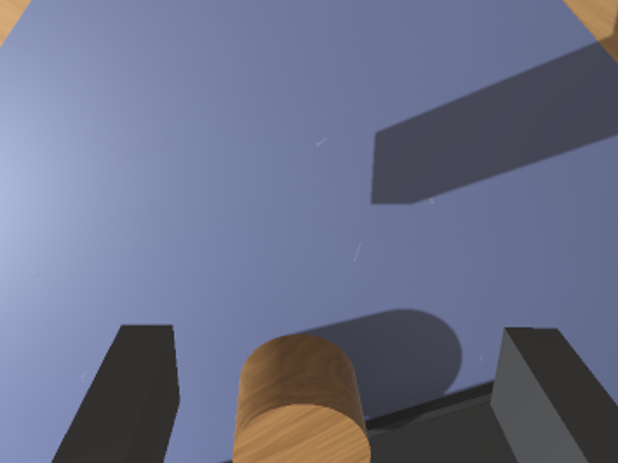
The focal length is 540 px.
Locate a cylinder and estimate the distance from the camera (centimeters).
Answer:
[300,423], 16.7 centimeters

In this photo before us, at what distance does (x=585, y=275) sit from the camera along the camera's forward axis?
19.2cm

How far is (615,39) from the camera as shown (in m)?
0.16

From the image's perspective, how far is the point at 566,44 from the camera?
0.16 m

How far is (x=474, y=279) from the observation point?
190 millimetres

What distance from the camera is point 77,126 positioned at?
0.524 feet

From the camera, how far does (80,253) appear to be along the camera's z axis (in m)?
0.18

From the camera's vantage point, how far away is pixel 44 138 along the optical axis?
161 mm
